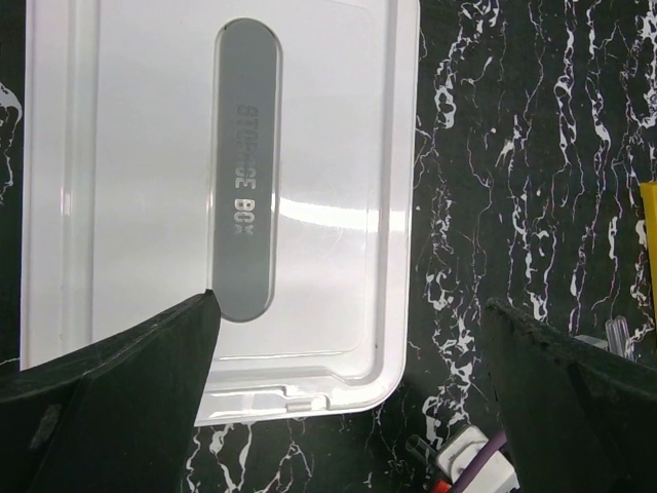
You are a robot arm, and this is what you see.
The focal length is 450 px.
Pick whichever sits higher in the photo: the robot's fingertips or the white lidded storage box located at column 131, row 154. The white lidded storage box located at column 131, row 154 is higher in the photo.
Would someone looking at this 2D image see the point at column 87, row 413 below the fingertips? Yes.
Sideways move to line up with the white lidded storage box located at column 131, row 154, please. For the white lidded storage box located at column 131, row 154: 112 mm to the left.
